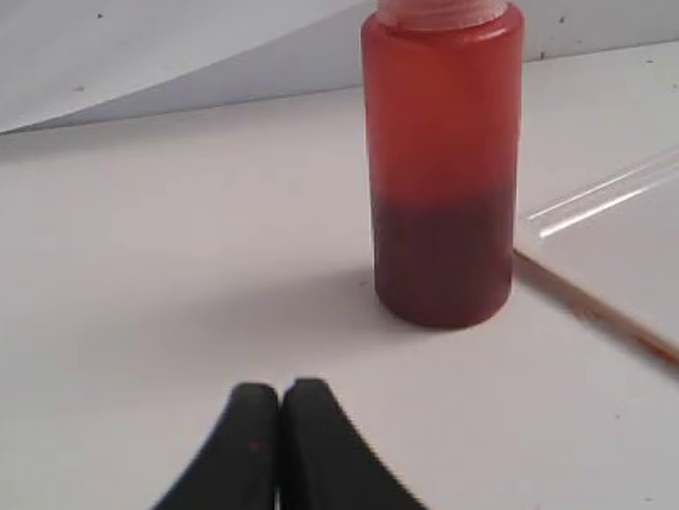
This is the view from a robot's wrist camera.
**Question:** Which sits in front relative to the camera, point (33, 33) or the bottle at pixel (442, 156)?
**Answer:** The bottle at pixel (442, 156).

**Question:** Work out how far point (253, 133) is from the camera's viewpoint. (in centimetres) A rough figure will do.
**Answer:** Approx. 63 centimetres.

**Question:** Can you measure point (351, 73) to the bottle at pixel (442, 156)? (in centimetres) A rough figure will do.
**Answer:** Approx. 33 centimetres.

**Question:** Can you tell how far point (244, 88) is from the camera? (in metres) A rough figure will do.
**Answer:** Approx. 0.67 metres.

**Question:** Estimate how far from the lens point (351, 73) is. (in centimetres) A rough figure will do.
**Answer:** Approx. 68 centimetres.

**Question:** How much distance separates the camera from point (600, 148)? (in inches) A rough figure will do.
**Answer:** Approx. 22 inches.

